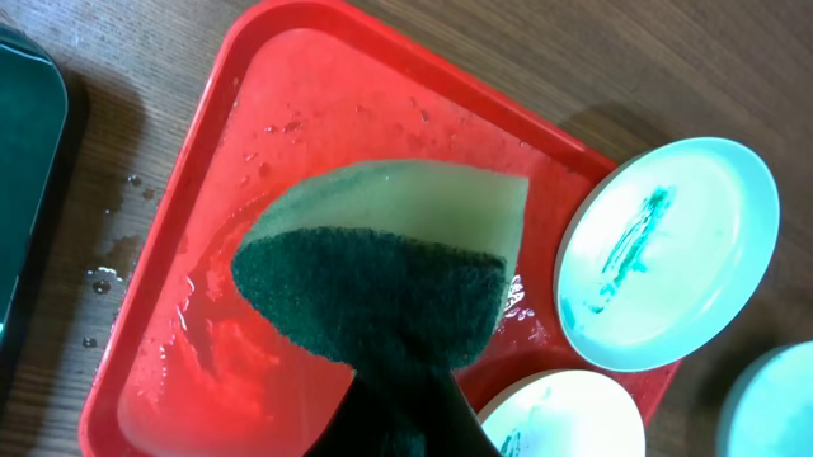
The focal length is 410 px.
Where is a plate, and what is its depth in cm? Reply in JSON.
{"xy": [670, 240], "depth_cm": 31.2}
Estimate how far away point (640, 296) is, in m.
0.324
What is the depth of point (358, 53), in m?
0.231
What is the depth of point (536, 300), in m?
0.305
